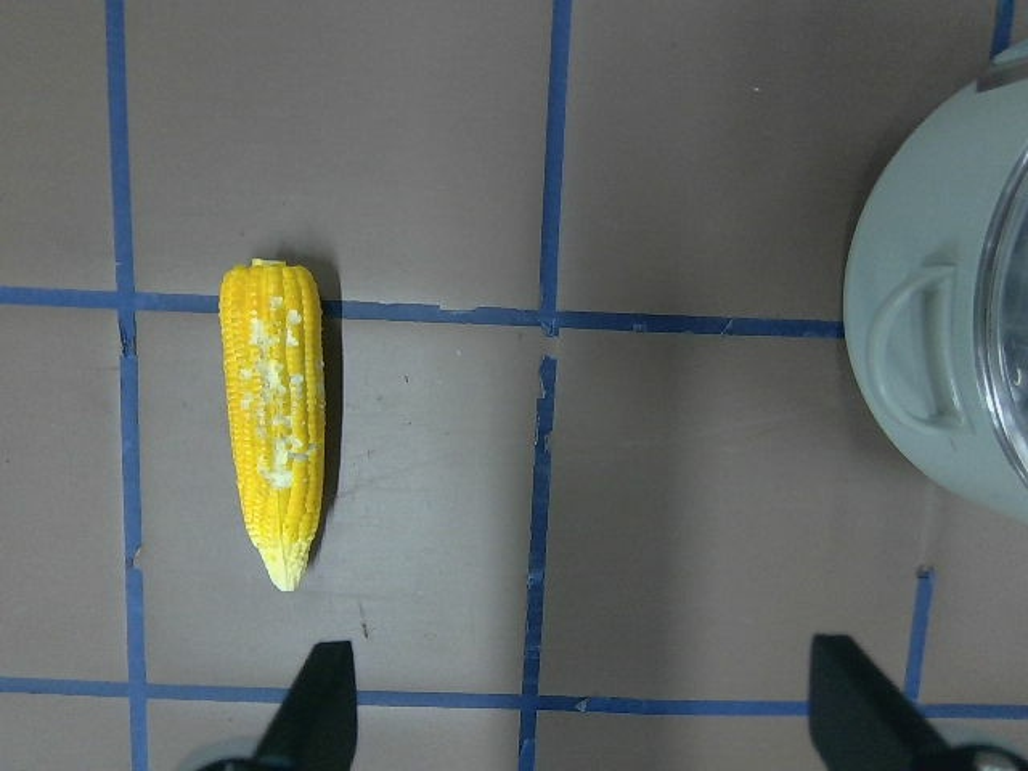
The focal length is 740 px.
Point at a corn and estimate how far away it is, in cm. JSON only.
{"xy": [269, 309], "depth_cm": 37.6}
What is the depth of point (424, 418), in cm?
43.5
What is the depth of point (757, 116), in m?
0.411
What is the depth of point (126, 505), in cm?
43.9
